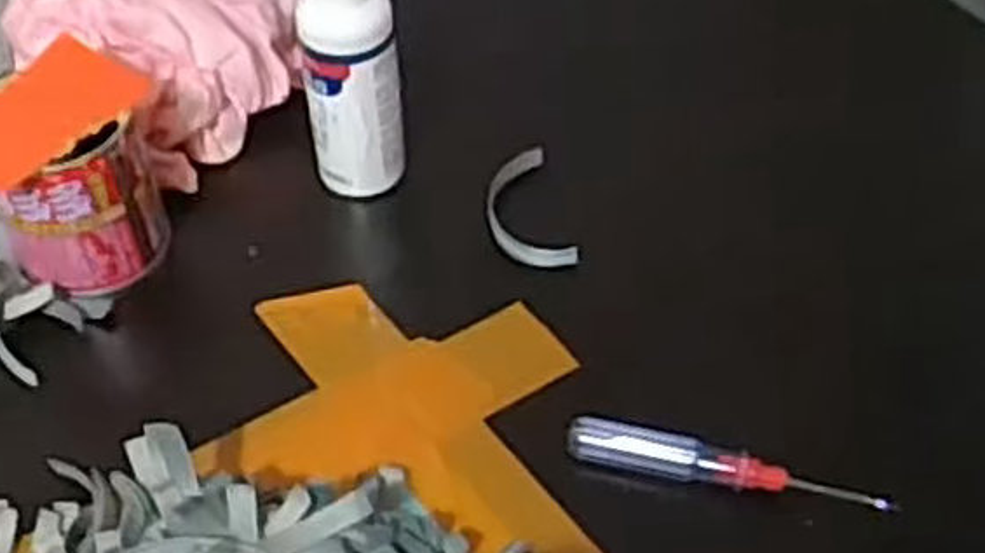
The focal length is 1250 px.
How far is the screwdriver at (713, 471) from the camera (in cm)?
47.2
